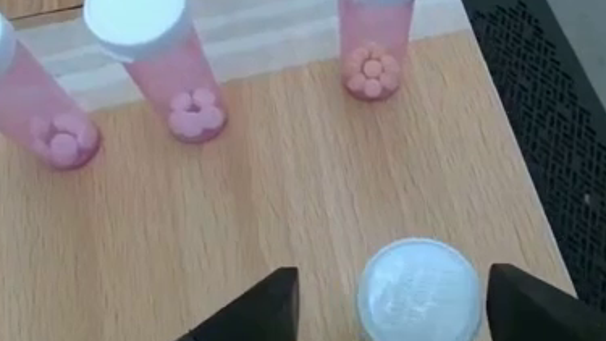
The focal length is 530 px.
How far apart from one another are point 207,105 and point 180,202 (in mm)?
35

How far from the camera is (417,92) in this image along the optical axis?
0.192 m

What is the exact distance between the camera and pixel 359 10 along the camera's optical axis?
148 mm

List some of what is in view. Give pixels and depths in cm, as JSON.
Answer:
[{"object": "white cap", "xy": [420, 299], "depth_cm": 10.4}, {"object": "shelf", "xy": [146, 262], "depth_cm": 17.6}]

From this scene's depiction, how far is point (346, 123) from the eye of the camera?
0.190 m

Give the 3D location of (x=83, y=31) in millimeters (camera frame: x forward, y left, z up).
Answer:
(214, 85, 54)

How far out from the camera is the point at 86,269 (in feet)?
0.582

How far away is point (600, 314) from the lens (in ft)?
0.249

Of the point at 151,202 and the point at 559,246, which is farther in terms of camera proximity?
the point at 559,246

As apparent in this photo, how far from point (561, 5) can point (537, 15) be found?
0.797 m

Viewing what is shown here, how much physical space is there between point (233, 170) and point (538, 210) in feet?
0.348

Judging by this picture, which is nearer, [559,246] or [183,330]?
[183,330]

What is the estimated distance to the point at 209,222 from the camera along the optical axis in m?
0.180

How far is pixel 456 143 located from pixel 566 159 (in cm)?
50.8

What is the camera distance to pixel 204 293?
0.170 meters

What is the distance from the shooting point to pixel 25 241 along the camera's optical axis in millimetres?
183

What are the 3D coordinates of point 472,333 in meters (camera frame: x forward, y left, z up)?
(0.102, -0.034, -0.033)

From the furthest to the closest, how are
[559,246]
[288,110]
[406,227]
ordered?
[559,246]
[288,110]
[406,227]
